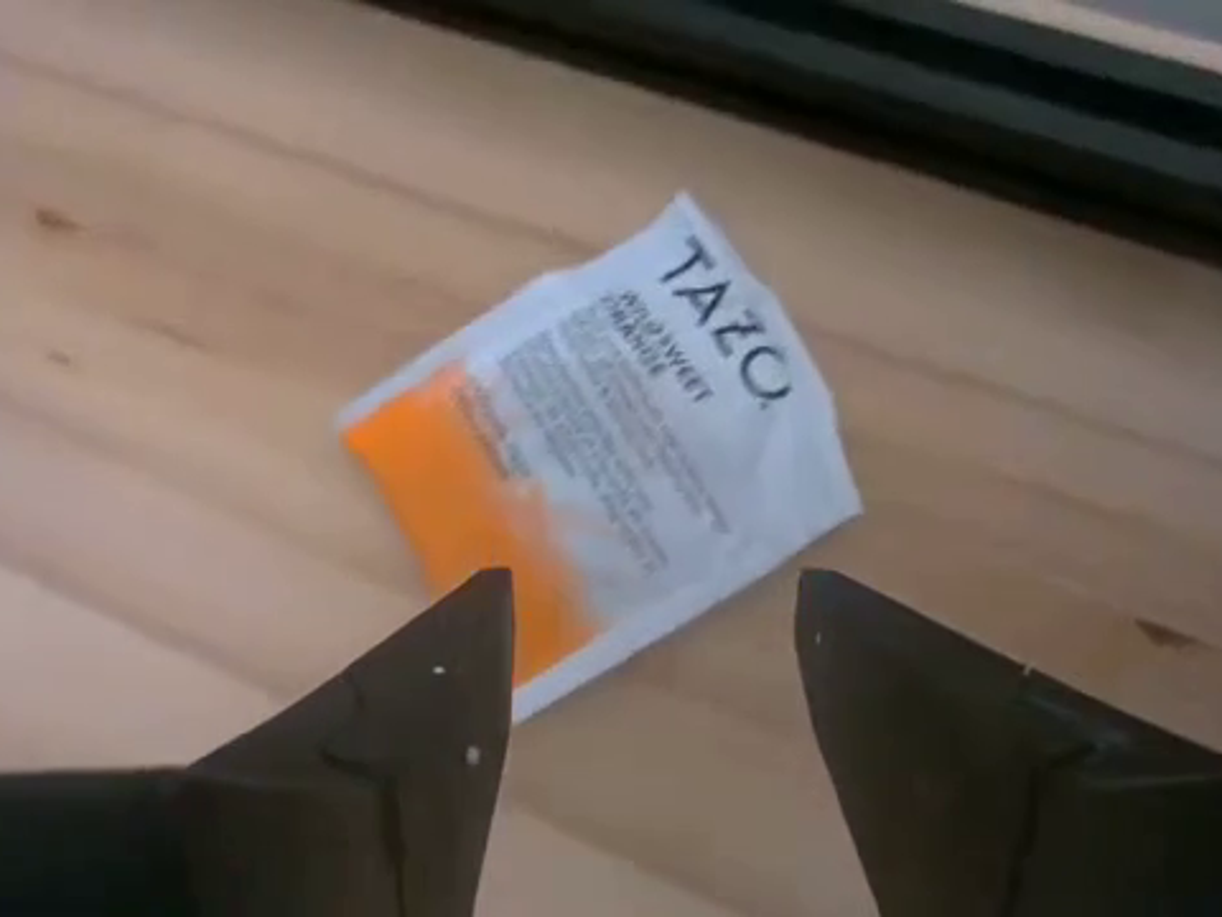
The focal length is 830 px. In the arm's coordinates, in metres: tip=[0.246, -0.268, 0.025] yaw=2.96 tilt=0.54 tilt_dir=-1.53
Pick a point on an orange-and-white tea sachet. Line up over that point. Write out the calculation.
Orange-and-white tea sachet: pixel (594, 485)
Where the gripper would land: (674, 604)
Gap right in the picture ~ -0.014 m
Gap up in the picture ~ 0.022 m
Picture right, in the arm's axes = (cos(yaw), sin(yaw)) = (cos(2.96), sin(2.96)) = (-0.984, 0.181)
Picture up, in the arm's axes = (-sin(yaw), cos(yaw)) = (-0.181, -0.984)
Move = gap right * picture right + gap up * picture up = -0.014 * (-0.984, 0.181) + 0.022 * (-0.181, -0.984) = (0.010, -0.024) m
Goal = tip + move = (0.246, -0.268) + (0.010, -0.024) = (0.256, -0.292) m
Distance to move = sqrt(0.010**2 + (-0.024)**2) = 0.026 m
Lined up before the move (within 0.02 m)? 0.026 >= 0.02, so no
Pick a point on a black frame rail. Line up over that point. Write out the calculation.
Black frame rail: pixel (1001, 103)
Where the gripper would land: (674, 604)
Gap right in the picture ~ 0.055 m
Gap up in the picture ~ 0.082 m
Picture right, in the arm's axes = (cos(yaw), sin(yaw)) = (cos(2.96), sin(2.96)) = (-0.984, 0.181)
Picture up, in the arm's axes = (-sin(yaw), cos(yaw)) = (-0.181, -0.984)
Move = gap right * picture right + gap up * picture up = 0.055 * (-0.984, 0.181) + 0.082 * (-0.181, -0.984) = (-0.069, -0.071) m
Goal = tip + move = (0.246, -0.268) + (-0.069, -0.071) = (0.177, -0.339) m
Distance to move = sqrt((-0.069)**2 + (-0.071)**2) = 0.099 m
Lined up before the move (within 0.02 m)? 0.099 >= 0.02, so no
